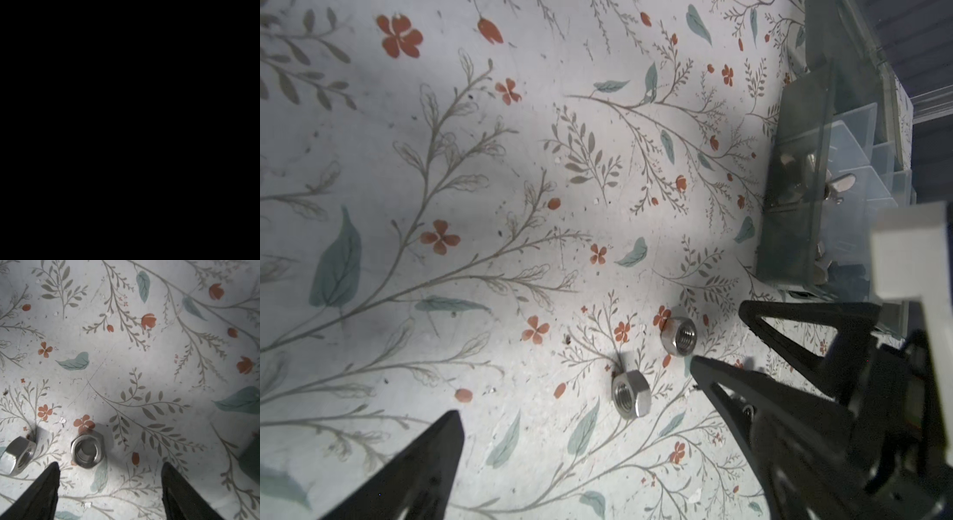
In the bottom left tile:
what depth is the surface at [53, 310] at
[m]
approximately 0.114 m

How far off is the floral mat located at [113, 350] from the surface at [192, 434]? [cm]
approximately 8.7 cm

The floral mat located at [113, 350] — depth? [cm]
approximately 11.7 cm

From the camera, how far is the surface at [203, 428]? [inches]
approximately 4.7 in

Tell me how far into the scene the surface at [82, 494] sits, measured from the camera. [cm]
approximately 11.9 cm

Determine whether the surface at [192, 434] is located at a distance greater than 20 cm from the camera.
no

